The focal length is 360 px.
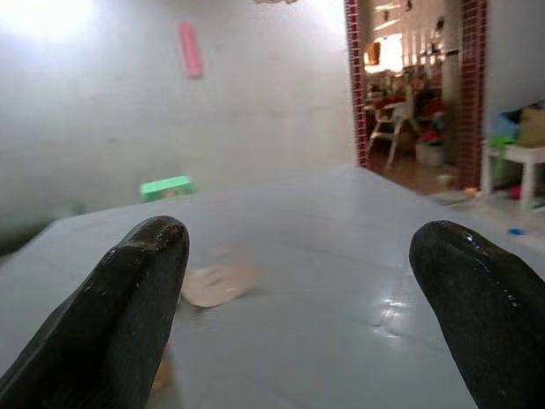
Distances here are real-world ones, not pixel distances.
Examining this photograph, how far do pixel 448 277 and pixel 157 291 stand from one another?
0.068 meters

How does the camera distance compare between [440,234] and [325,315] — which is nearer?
[440,234]

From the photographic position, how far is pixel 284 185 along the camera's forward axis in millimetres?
927

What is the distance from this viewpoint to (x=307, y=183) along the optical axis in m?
0.917

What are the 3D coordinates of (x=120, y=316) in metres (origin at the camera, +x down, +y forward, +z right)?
(0.019, 0.061, -0.026)

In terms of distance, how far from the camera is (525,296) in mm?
65

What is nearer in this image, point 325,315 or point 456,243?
point 456,243

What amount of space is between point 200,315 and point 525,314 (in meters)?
0.376

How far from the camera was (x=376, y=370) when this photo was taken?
0.932ft

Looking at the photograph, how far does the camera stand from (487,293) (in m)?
0.072

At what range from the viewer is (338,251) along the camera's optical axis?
497mm

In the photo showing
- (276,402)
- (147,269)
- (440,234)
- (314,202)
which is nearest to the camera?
(147,269)

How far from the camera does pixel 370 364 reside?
292 millimetres

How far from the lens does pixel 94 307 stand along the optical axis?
61 mm

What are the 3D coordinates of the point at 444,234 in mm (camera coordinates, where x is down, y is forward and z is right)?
(8, 90, 44)

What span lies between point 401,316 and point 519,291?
29.9 cm

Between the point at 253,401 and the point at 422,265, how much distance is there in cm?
23.4

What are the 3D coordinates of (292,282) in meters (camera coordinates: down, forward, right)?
(0.094, 0.437, 0.025)

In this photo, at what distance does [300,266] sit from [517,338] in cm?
41.3

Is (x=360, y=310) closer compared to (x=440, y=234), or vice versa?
(x=440, y=234)

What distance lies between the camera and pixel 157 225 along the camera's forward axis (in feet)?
0.310

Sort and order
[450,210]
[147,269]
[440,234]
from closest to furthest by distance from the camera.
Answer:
1. [147,269]
2. [440,234]
3. [450,210]

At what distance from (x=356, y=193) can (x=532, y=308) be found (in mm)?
773
